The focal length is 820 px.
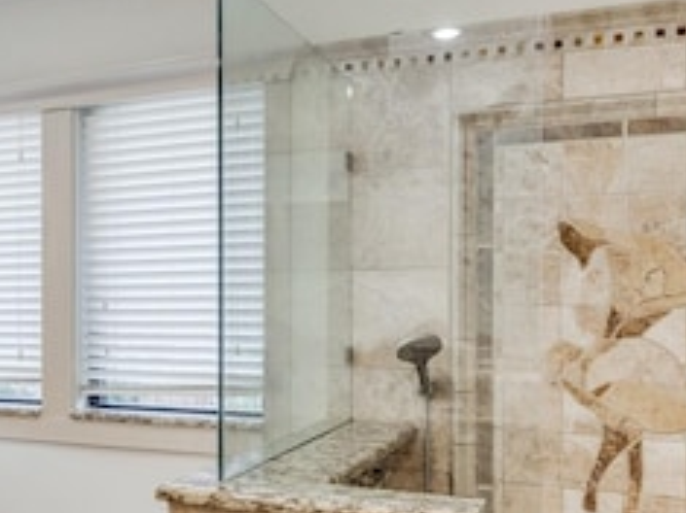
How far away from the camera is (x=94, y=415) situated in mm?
2855

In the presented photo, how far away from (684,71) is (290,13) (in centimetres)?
108

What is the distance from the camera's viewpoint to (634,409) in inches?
94.6

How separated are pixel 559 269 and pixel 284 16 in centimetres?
104

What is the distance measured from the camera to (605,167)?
243 centimetres

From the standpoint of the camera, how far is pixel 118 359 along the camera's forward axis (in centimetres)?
288

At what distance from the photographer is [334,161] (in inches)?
89.6

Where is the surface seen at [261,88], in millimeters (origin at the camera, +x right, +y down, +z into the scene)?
(-213, -404, 2008)

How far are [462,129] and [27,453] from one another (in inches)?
77.3

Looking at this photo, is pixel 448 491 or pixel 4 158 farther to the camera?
pixel 4 158

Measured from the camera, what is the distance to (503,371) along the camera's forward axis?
2225 mm

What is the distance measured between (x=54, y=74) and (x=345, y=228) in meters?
1.39

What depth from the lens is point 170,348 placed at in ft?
9.30

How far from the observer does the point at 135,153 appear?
290cm

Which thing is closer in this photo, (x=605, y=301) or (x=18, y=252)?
(x=605, y=301)

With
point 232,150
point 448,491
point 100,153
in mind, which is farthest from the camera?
point 100,153

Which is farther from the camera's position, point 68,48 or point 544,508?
point 68,48

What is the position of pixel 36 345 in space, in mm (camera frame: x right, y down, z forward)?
(-1186, 343, 2971)

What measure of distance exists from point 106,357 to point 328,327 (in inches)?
41.5

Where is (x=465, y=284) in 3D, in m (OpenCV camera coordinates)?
(0.30, 0.08, 2.23)

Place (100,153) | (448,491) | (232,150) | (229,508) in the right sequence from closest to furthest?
(229,508) → (232,150) → (448,491) → (100,153)

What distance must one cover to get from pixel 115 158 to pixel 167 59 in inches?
16.5

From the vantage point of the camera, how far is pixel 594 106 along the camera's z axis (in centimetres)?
245
